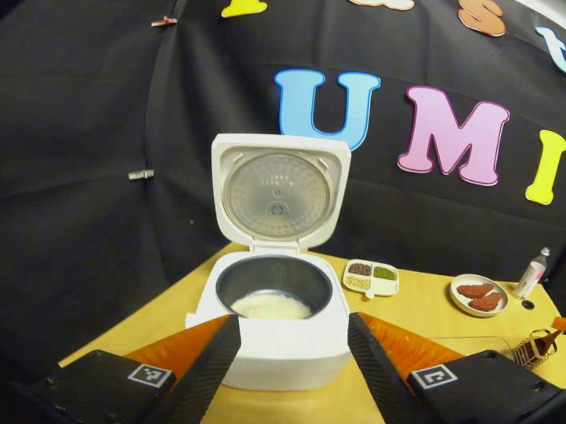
Hey, can you tell me if the lid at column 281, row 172 is wider than 0.2 metres? yes
Which side of the image would the lid move toward on its way to the plate at column 466, row 280, the left or the right? right
Picture-wise, is the lid up or down from the plate at column 466, row 280? up
